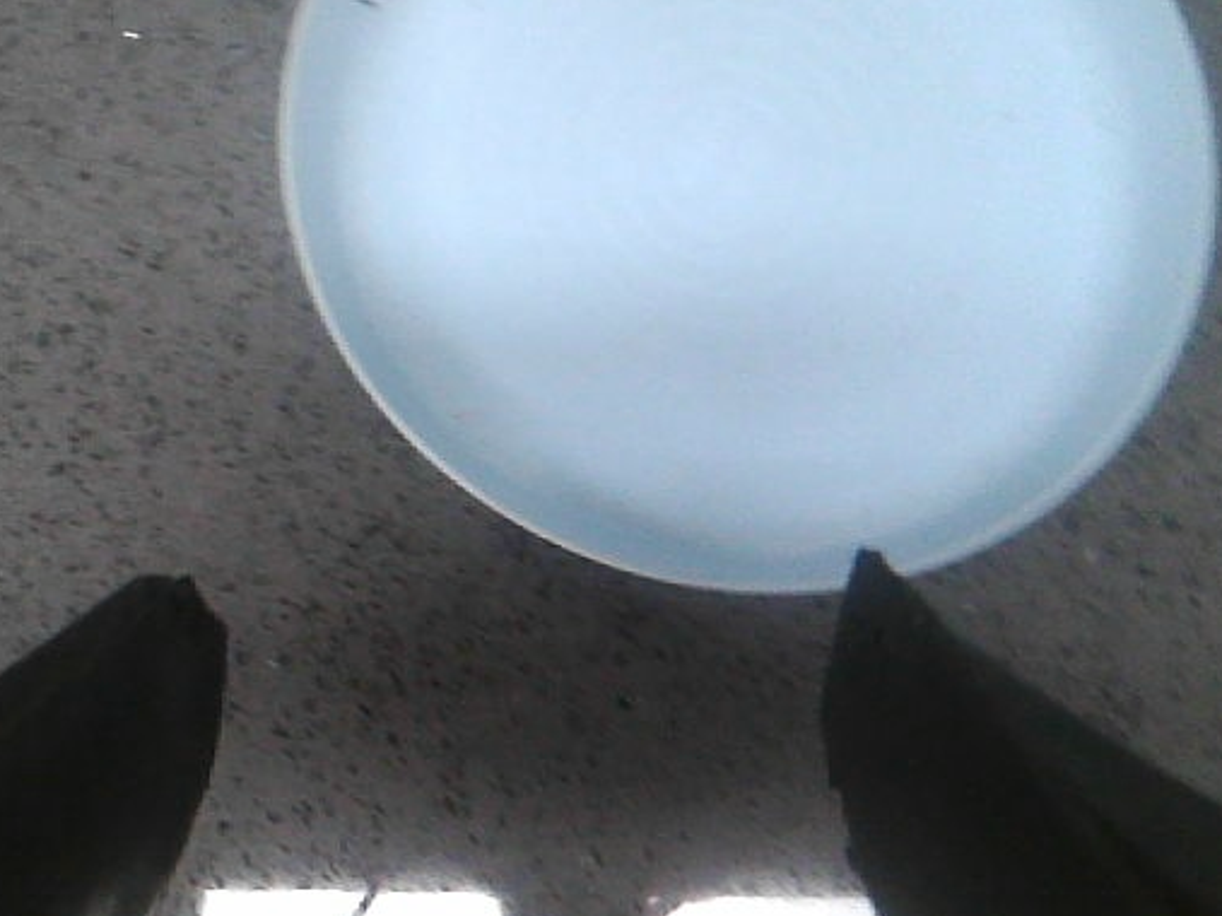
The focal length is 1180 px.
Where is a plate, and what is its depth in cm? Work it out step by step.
Position in the image: (750, 220)
Edges: (295, 232), (1213, 232)
Size in the image = 1213 - 295 = 918 px
Real size ≈ 18.7 cm
Distance from the camera = focal length × real size / size in the image = 1180 × 18.7 / 918 = 24.0 cm
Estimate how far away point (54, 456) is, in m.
0.250
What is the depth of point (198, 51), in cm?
27.3
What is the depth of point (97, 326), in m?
0.257
